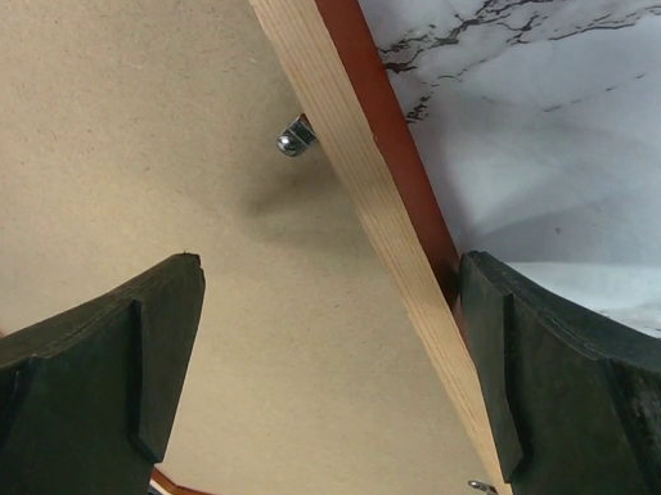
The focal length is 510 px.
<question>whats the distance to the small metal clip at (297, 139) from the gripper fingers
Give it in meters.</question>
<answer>0.038</answer>
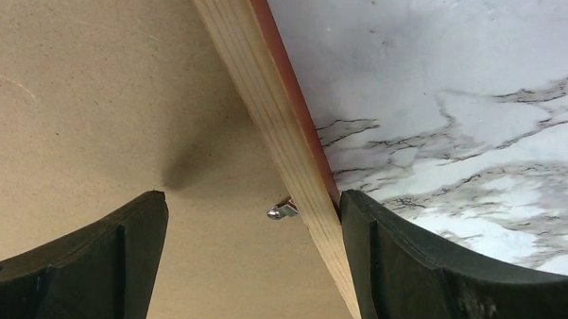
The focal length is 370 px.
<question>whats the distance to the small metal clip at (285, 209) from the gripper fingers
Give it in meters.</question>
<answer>0.022</answer>
